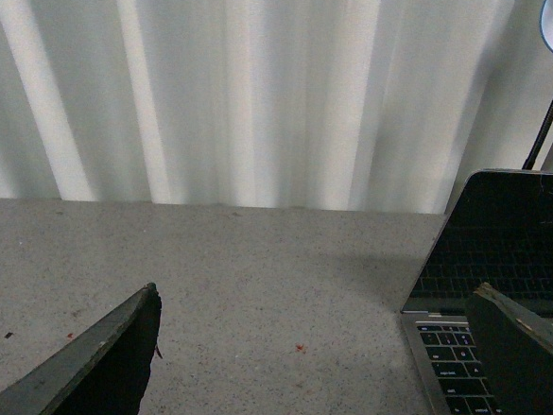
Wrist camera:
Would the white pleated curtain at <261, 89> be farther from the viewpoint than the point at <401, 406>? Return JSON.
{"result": true}
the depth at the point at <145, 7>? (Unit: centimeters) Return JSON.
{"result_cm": 49.5}
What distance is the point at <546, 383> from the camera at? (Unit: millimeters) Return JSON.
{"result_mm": 72}
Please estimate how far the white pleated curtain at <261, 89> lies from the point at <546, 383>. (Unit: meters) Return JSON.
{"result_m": 0.515}
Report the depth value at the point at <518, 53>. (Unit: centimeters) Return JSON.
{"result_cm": 53.3}
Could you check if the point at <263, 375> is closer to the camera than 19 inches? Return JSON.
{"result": true}
